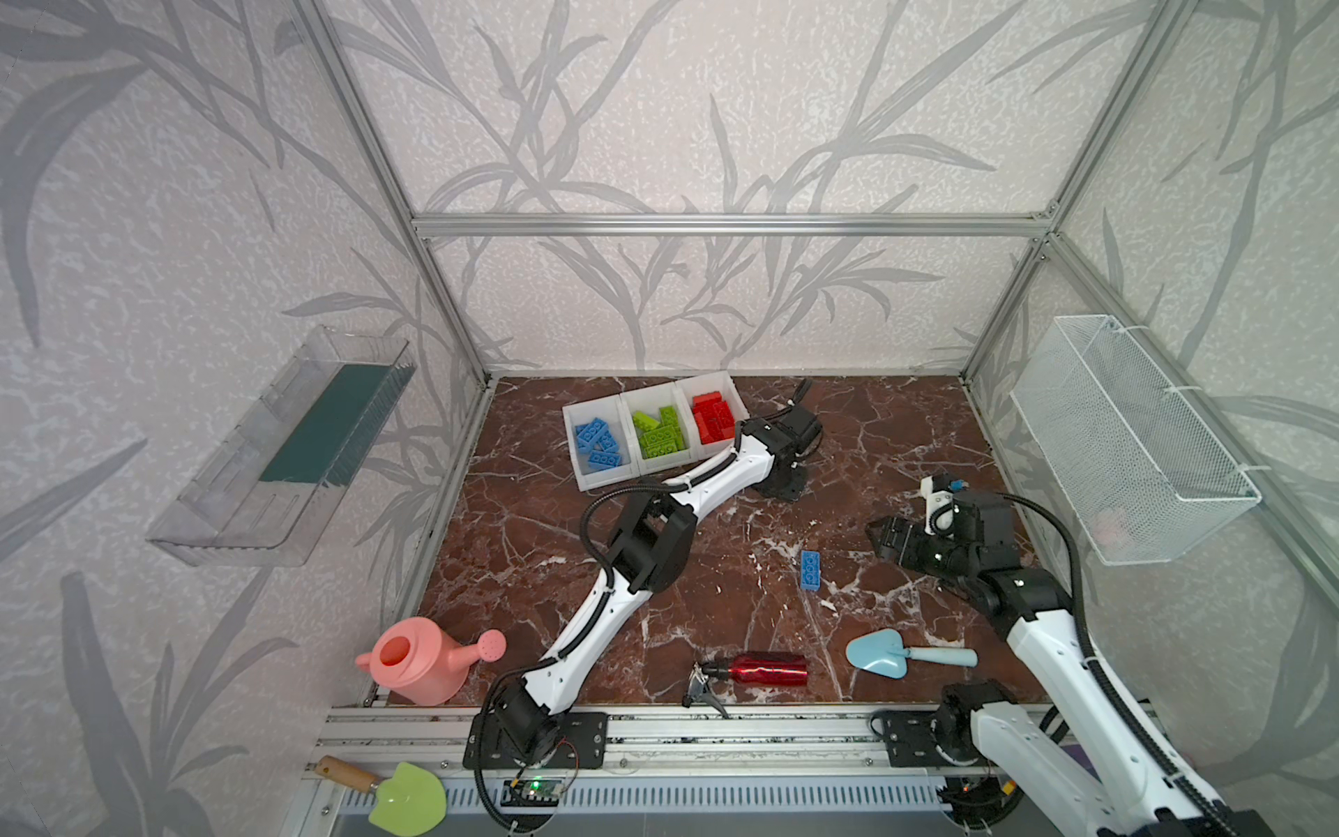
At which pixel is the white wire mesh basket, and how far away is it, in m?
(1125, 476), 0.802 m
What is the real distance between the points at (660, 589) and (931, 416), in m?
0.788
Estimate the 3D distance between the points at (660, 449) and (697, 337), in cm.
29.9
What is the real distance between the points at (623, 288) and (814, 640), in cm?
77.7
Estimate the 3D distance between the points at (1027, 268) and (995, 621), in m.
0.762
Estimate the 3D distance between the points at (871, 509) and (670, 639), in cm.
45.3
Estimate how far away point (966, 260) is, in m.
1.051
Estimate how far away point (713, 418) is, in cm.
111.2
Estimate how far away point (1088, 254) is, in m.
0.903
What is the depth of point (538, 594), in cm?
89.8
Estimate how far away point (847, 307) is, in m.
1.137
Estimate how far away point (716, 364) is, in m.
1.257
